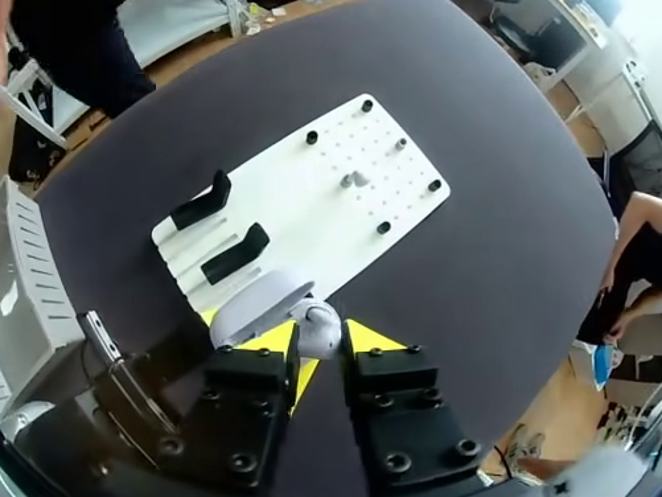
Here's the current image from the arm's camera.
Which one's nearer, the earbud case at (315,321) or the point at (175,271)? The earbud case at (315,321), by the look of it.
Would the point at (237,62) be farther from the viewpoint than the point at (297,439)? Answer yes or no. yes
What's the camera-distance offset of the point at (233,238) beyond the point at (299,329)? The point at (233,238) sits 0.151 metres further back.
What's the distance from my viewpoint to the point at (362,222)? Roughly 0.280 metres.
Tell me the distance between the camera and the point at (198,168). Around 0.270 metres.
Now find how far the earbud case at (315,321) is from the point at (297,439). Estimated: 0.219 metres.
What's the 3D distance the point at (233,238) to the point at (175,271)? About 0.070 metres apart.
